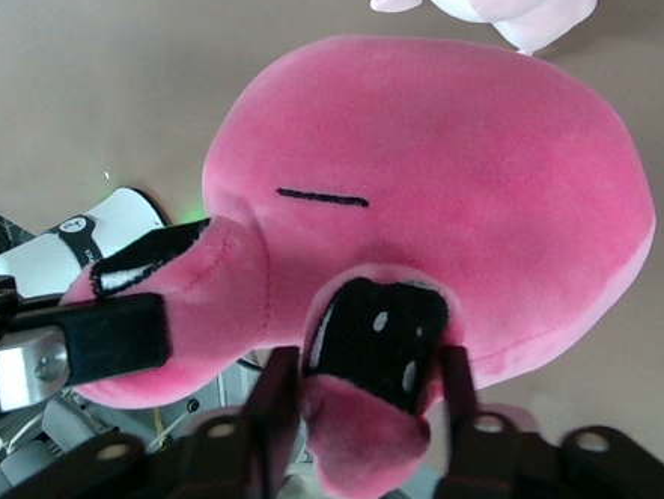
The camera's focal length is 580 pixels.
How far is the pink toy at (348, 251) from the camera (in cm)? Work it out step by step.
Physical span ≈ 13.0 cm
Endpoints: (217, 135), (496, 381)
Span in pixels = √((496 − 217)² + (381 − 135)²) = 372 px
Distance = focal length × physical span / span in pixels = 580 × 13.0 / 372 = 20.3 cm
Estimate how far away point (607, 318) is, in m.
0.62
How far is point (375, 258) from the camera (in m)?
0.19
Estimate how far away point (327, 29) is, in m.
0.67
